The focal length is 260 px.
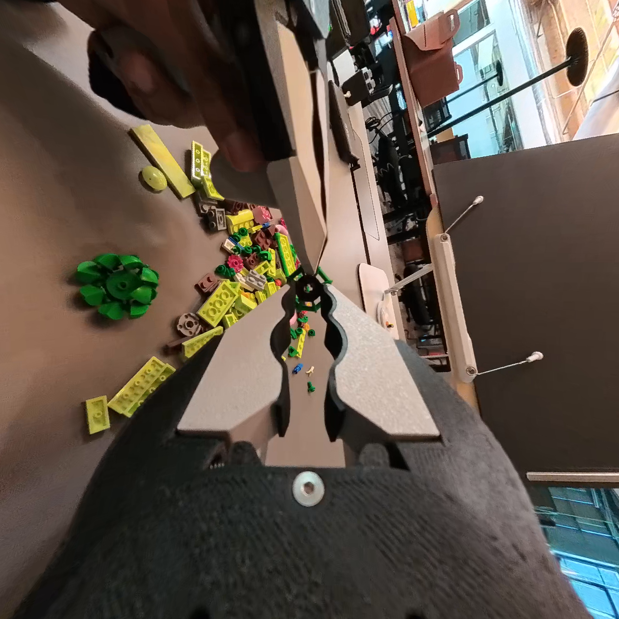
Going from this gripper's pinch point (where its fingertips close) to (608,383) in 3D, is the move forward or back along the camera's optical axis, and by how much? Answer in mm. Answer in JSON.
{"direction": "forward", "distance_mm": 165}

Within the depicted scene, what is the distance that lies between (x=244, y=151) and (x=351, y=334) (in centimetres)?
9.3

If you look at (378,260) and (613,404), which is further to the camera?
(378,260)

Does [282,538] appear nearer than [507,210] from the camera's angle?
Yes

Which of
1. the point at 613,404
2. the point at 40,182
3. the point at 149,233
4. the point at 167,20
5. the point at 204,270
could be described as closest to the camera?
the point at 167,20

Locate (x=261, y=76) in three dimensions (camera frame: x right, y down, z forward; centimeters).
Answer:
(-1.7, -8.0, 8.9)

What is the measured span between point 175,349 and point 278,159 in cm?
13.0

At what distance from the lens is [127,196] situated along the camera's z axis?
161 mm

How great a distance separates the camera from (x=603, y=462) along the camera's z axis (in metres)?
0.303

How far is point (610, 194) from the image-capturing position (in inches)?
14.30

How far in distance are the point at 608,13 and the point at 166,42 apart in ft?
21.822

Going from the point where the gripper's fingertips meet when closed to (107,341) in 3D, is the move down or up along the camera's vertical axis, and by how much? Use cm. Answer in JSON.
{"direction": "down", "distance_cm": 3.1}

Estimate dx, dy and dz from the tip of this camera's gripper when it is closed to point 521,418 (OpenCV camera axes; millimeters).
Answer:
(267, 151, 174)

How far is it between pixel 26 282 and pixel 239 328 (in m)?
0.106

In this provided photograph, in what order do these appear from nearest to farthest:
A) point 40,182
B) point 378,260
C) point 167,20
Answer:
1. point 167,20
2. point 40,182
3. point 378,260

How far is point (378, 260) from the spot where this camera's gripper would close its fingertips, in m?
0.457

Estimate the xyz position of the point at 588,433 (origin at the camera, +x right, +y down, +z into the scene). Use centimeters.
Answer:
(33.4, 14.9, 31.1)

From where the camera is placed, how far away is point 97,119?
0.155 m

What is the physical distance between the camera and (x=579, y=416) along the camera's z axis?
1.038 ft

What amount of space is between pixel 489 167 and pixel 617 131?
5162mm

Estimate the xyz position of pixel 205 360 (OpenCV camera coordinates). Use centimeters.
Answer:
(-3.3, 1.7, 8.4)

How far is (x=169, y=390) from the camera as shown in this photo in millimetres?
74

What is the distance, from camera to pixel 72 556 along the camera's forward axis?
4.5 centimetres

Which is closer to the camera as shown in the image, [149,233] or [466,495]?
[466,495]

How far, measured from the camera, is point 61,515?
0.114 metres

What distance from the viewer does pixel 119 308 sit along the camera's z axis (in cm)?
13.7

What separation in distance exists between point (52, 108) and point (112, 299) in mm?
106
